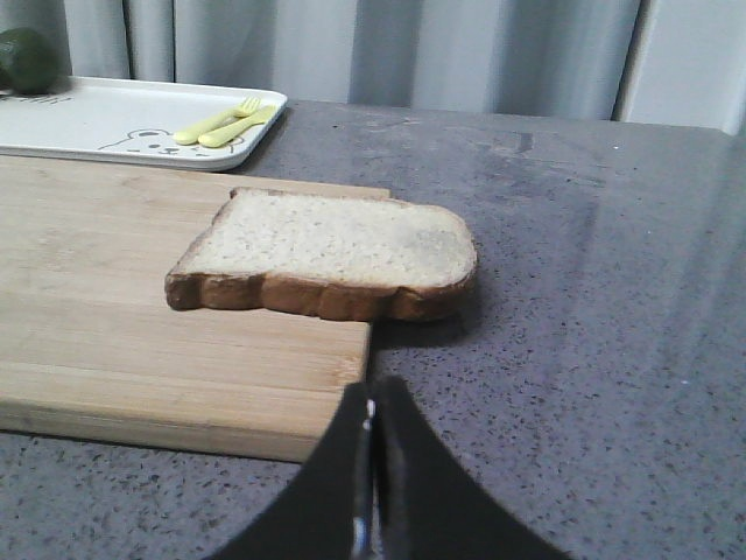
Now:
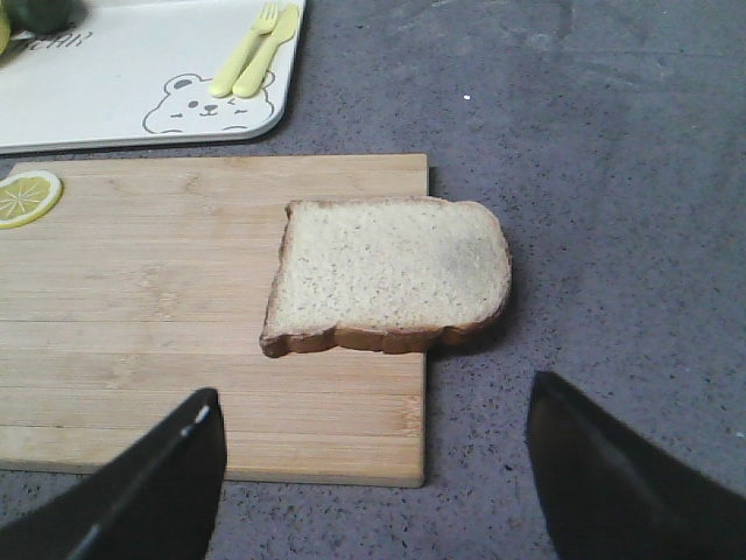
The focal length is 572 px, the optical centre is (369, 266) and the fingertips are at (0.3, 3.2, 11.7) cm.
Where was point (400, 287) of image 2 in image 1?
[349, 254]
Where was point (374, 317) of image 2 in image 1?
[314, 272]
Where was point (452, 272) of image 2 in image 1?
[411, 249]
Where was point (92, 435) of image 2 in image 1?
out of view
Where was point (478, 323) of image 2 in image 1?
[438, 288]
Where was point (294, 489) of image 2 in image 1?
[166, 457]
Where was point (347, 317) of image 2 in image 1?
[282, 269]
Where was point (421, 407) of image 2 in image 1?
[359, 369]
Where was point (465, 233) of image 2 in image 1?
[428, 226]
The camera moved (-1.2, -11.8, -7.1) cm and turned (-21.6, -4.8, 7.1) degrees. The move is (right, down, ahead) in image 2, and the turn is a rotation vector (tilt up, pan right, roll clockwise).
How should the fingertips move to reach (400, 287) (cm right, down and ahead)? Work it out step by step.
Same point in image 1: (349, 254)
Lens distortion: small
Corrected for the turn = (349, 254) rotated by (21.6, 4.8, -7.1) degrees = (382, 26)
Parallax in y = 26 - 287 = -261 px
Pixels from centre = 26 - 266 = -240 px
Depth = (focal length * move down - pixels from centre * move ahead) / parallax = (572 * (-11.8) - (-240) * (-7.1)) / (-261) = (-6749.6 - 1704) / (-261) = -8453.6 / (-261) = 32.4 cm
Right of the camera = (x - centre x) * depth / focal length = (400 - 369) * 32.4 / 572 = 1.8 cm
Down from the camera = (y - centre y) * depth / focal length = (287 - 266) * 32.4 / 572 = 1.2 cm
From the fingertips = (right, down, depth) - fingertips = (1.8, 1.2, 32.4) - (0.3, 3.2, 11.7) = (1.5, -2.0, 20.7) cm
If I closed now, would that point be between the fingertips? no
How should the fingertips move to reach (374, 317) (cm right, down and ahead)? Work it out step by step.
Same point in image 1: (314, 272)
Lens distortion: small
Corrected for the turn = (314, 272) rotated by (21.6, 4.8, -7.1) degrees = (348, 52)
Parallax in y = 52 - 317 = -265 px
Pixels from centre = 52 - 266 = -214 px
Depth = (focal length * move down - pixels from centre * move ahead) / parallax = (572 * (-11.8) - (-214) * (-7.1)) / (-265) = (-6749.6 - 1519.4) / (-265) = -8269 / (-265) = 31.2 cm
Right of the camera = (x - centre x) * depth / focal length = (374 - 369) * 31.2 / 572 = 0.3 cm
Down from the camera = (y - centre y) * depth / focal length = (317 - 266) * 31.2 / 572 = 2.8 cm
From the fingertips = (right, down, depth) - fingertips = (0.3, 2.8, 31.2) - (0.3, 3.2, 11.7) = (0.0, -0.4, 19.5) cm
If I closed now, would that point be between the fingertips? no
